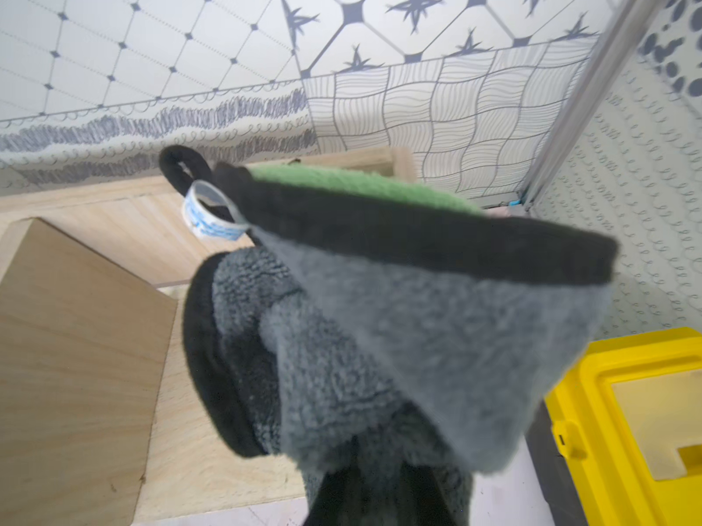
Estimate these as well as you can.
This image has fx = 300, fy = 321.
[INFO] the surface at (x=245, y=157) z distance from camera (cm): 45.5
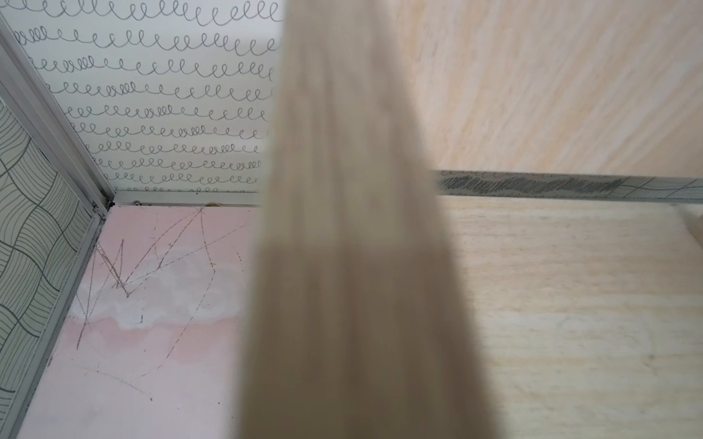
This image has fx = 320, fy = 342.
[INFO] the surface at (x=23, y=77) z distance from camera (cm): 30.1
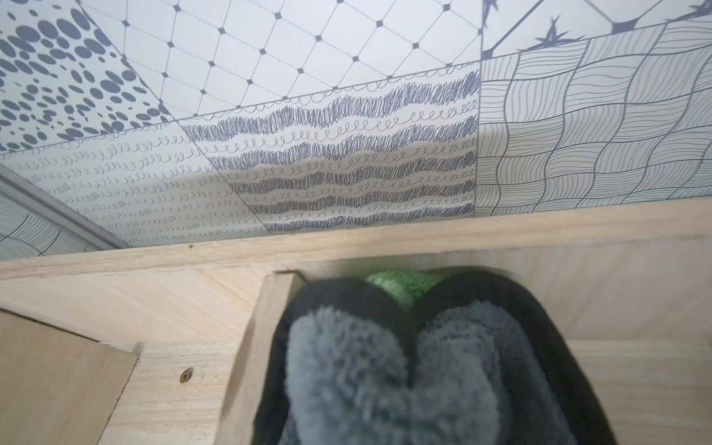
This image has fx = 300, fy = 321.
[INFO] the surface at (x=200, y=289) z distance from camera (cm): 15.6
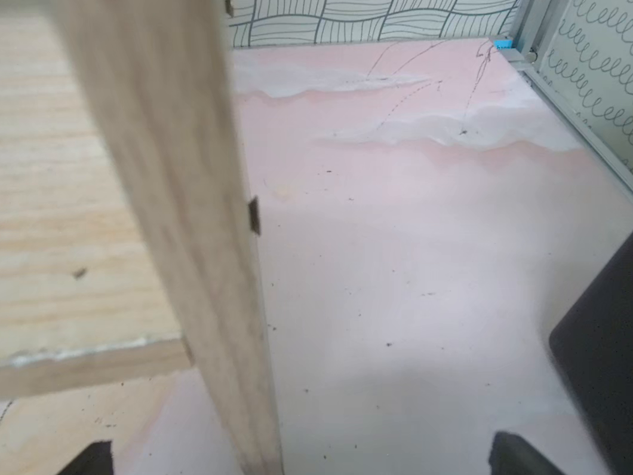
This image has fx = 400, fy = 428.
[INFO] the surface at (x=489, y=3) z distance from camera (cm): 41.8
